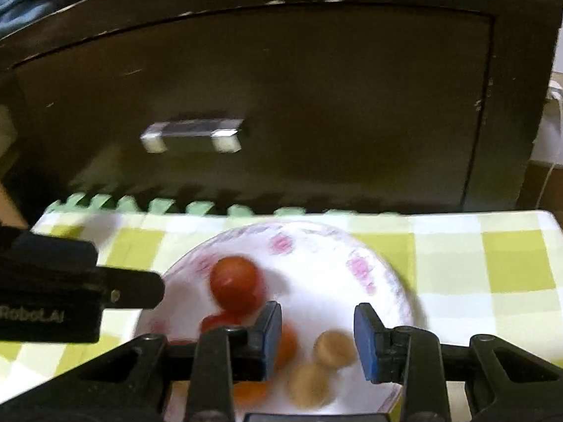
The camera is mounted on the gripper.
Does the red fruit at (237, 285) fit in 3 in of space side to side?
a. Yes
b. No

a. Yes

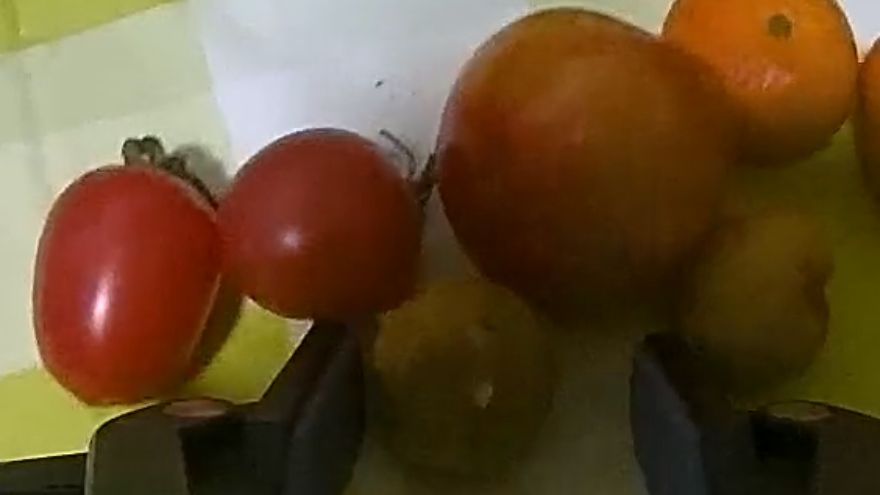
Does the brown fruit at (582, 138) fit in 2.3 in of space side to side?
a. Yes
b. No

a. Yes

